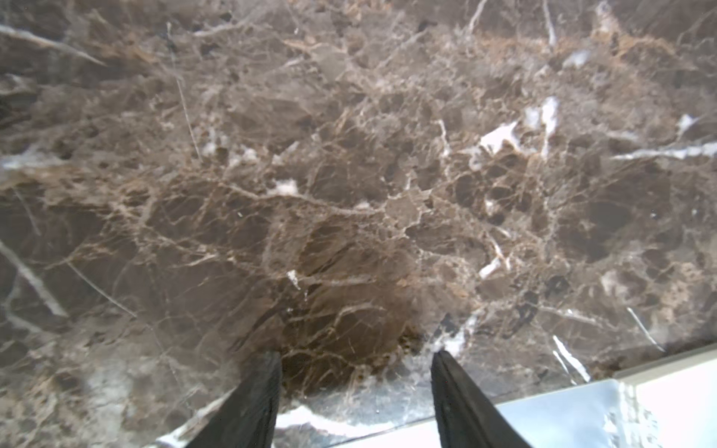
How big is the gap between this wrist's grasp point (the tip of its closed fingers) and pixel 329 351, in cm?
1.3

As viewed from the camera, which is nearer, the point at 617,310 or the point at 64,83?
the point at 64,83

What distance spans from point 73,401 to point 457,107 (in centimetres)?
18.4

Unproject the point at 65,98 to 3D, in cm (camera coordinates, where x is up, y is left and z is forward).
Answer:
(4.3, 10.8, 9.3)

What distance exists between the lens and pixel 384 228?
10.6 centimetres

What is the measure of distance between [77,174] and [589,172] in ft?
0.710

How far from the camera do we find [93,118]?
0.310 feet

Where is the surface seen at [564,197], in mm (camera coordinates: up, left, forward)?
(11, -97, 118)

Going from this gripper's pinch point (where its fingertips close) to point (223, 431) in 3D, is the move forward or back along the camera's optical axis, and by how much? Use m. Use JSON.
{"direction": "back", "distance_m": 0.034}

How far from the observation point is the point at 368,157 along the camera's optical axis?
10.7 centimetres

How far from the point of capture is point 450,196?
110 mm

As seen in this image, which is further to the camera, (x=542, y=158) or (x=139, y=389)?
(x=542, y=158)

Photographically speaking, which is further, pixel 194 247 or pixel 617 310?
pixel 617 310

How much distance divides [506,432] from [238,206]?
0.349 feet

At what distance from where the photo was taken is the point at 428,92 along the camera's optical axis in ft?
0.364

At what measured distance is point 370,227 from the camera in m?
0.106

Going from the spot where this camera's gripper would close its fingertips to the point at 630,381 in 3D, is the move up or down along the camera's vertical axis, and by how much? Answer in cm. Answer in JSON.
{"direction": "down", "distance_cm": 2.0}

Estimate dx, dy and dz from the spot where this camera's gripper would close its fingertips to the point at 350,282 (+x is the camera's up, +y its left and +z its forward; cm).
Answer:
(2.7, 0.3, 0.8)

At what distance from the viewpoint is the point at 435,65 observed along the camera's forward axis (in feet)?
0.367

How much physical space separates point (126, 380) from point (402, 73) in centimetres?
15.7

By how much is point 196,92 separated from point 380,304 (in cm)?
10.9

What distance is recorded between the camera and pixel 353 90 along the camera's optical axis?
0.107 metres

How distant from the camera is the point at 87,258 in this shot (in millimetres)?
92

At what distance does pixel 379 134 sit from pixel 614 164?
11.6cm

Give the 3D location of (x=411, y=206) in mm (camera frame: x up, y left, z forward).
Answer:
(7, -24, 108)
